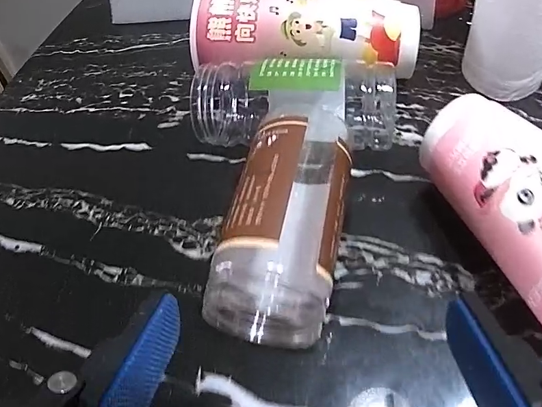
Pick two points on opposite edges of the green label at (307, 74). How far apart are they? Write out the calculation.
Real size ~ 5.8 cm
Edges: (250, 74), (343, 75)
Size in the image = sqrt((343 - 250)**2 + (75 - 74)**2) = 93 px
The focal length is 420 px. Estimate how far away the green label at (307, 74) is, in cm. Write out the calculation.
Depth = focal length * real size / size in the image = 420 * 5.8 / 93 = 26.2 cm
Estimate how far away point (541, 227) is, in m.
0.172
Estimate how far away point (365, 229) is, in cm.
25.5
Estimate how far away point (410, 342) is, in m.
0.211
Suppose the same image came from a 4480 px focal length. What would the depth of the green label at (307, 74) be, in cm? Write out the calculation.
Depth = focal length * real size / size in the image = 4480 * 5.8 / 93 = 279.4 cm
